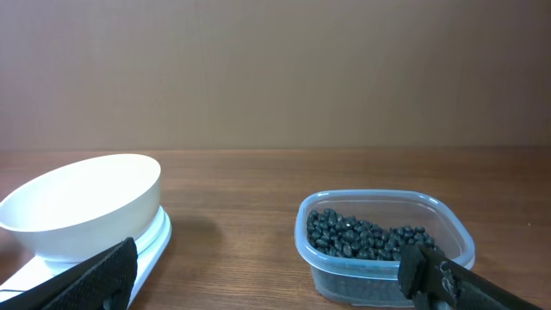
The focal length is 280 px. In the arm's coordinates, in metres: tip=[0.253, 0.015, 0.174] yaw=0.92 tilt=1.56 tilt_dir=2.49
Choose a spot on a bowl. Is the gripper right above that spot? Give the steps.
Bowl: at (82, 202)
Where the gripper would land: below the image
Gap right in the image ≈ -0.263 m
Gap up in the image ≈ 0.235 m
Image right, in the arm's axes = (cos(yaw), sin(yaw)) = (cos(0.92), sin(0.92)) = (0.606, 0.796)
Image up, in the arm's axes = (-sin(yaw), cos(yaw)) = (-0.796, 0.606)
Move = gap right × image right + gap up × image up = -0.263 × (0.606, 0.796) + 0.235 × (-0.796, 0.606) = (-0.346, -0.067) m
New position = tip + move = (0.253, 0.015) + (-0.346, -0.067) = (-0.093, -0.052) m
Length of the move = √((-0.346)² + (-0.067)²) = 0.352 m
Lined up (within 0.02 m)? 0.352 ≥ 0.02, so no
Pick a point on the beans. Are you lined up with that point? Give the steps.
Beans: at (362, 238)
Where the gripper would land: below the image
Gap right in the image ≈ 0.083 m
Gap up in the image ≈ 0.152 m
Image right, in the arm's axes = (cos(yaw), sin(yaw)) = (cos(0.92), sin(0.92)) = (0.606, 0.796)
Image up, in the arm's axes = (-sin(yaw), cos(yaw)) = (-0.796, 0.606)
Move = gap right × image right + gap up × image up = 0.083 × (0.606, 0.796) + 0.152 × (-0.796, 0.606) = (-0.071, 0.158) m
New position = tip + move = (0.253, 0.015) + (-0.071, 0.158) = (0.182, 0.173) m
Length of the move = √((-0.071)² + 0.158²) = 0.173 m
Lined up (within 0.02 m)? 0.173 ≥ 0.02, so no
